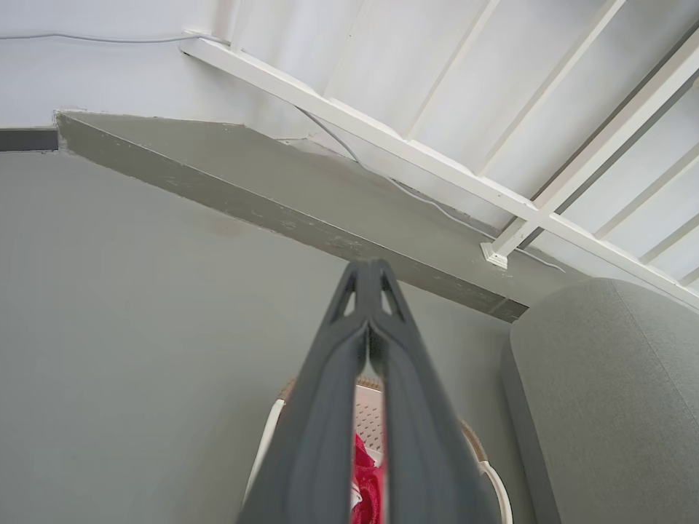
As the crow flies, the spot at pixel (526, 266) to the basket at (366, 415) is 0.74 m.
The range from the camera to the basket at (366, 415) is 0.48 m.
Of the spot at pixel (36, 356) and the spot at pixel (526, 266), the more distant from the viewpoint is the spot at pixel (526, 266).
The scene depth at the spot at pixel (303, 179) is 0.78 m.
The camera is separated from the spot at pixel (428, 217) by 0.93 m.
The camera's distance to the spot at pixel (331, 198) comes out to 0.78 m.
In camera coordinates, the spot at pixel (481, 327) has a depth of 0.83 m.
